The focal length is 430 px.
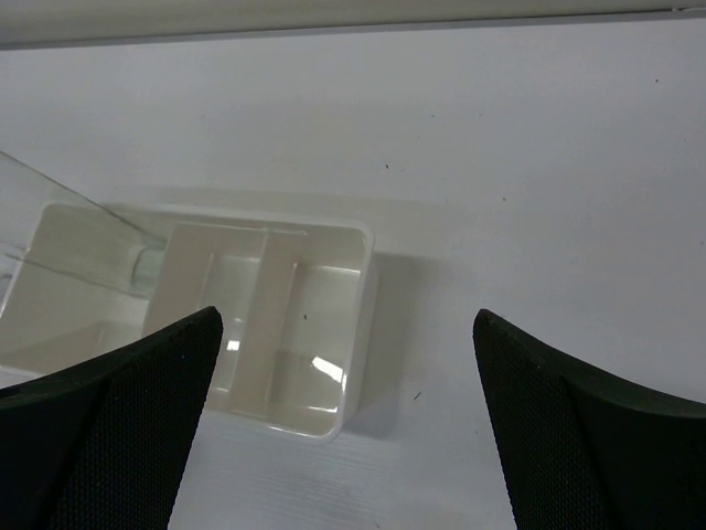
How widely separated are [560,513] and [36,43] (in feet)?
2.559

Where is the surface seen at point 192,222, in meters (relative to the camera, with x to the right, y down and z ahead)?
(-0.134, -0.031, 0.341)

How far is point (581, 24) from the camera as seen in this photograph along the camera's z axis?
399mm

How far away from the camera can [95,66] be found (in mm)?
540

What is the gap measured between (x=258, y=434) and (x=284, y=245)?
0.515ft

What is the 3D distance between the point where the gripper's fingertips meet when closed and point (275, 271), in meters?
0.212

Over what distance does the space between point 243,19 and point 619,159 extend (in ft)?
1.415

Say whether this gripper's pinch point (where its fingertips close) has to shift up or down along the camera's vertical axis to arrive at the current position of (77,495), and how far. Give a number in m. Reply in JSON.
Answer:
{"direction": "down", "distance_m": 0.022}

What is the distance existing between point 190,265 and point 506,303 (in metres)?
0.268

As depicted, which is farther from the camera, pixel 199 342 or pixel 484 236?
pixel 484 236

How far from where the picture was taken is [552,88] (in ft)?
1.269

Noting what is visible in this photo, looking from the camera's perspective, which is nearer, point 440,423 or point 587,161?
point 440,423

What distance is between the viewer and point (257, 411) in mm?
343

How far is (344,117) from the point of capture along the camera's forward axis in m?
0.428

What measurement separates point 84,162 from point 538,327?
1.674ft

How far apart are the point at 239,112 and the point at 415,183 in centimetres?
21.3

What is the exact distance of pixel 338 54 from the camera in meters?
0.455

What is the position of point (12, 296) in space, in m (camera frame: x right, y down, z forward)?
(-0.281, 0.028, 0.343)

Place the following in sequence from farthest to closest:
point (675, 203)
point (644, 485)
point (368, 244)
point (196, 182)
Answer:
point (196, 182) → point (675, 203) → point (368, 244) → point (644, 485)

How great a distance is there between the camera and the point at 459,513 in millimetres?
306

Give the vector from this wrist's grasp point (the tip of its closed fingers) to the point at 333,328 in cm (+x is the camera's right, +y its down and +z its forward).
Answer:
(-1.9, 3.7, 21.4)

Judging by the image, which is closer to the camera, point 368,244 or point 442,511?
point 368,244

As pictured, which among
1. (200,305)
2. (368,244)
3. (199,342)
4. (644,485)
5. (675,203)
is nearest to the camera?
(644,485)

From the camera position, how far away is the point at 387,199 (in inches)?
15.38

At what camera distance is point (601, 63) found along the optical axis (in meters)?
0.383

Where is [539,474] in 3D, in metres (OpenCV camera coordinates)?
(0.038, 0.046, 0.092)

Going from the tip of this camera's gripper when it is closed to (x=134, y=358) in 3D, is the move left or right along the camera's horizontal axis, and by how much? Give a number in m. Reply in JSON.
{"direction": "left", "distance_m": 0.046}
